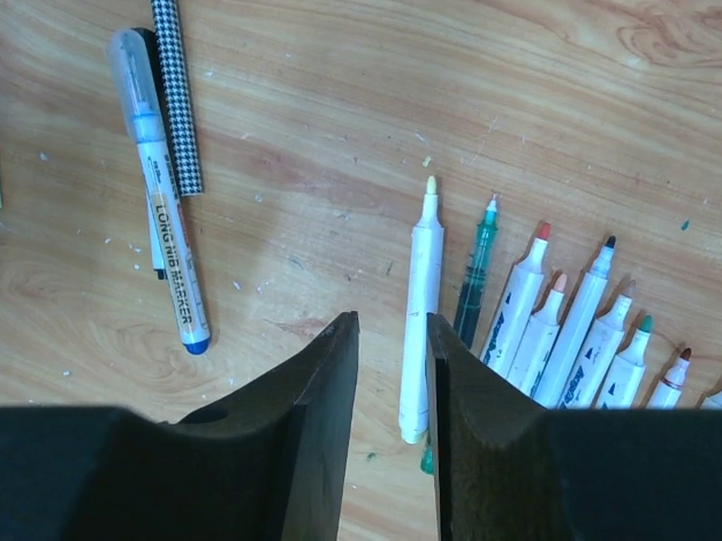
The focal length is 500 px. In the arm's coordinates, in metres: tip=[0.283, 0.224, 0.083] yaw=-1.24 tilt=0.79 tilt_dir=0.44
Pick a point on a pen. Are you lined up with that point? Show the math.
Pen: at (126, 48)
Spot straight below the gripper: (413, 296)
Error right in the picture ≈ -0.110 m
Error up in the picture ≈ 0.099 m
Picture right, in the arm's axes = (cos(yaw), sin(yaw)) = (cos(-1.24), sin(-1.24)) = (0.325, -0.946)
Picture up, in the arm's axes = (-sin(yaw), cos(yaw)) = (0.946, 0.325)
Move = error right × picture right + error up × picture up = -0.110 × (0.325, -0.946) + 0.099 × (0.946, 0.325) = (0.058, 0.136) m
Target = tip + move = (0.283, 0.224) + (0.058, 0.136) = (0.341, 0.360) m
Length of the move = √(0.058² + 0.136²) = 0.148 m
Lined up (within 0.02 m)? 0.148 ≥ 0.02, so no
